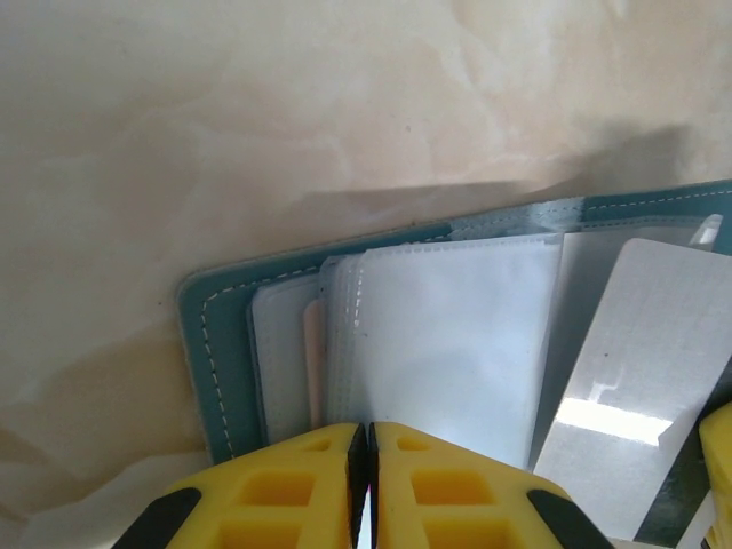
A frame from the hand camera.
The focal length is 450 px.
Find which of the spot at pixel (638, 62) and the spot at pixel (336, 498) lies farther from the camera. the spot at pixel (638, 62)
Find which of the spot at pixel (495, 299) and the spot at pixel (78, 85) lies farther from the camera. the spot at pixel (495, 299)
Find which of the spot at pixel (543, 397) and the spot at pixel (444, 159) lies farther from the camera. the spot at pixel (543, 397)
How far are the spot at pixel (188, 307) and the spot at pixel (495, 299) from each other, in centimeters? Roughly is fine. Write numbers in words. seven centimetres
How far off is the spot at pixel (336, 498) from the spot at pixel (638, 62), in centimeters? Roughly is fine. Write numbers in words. thirteen centimetres
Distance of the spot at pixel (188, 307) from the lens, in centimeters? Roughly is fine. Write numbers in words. eight centimetres
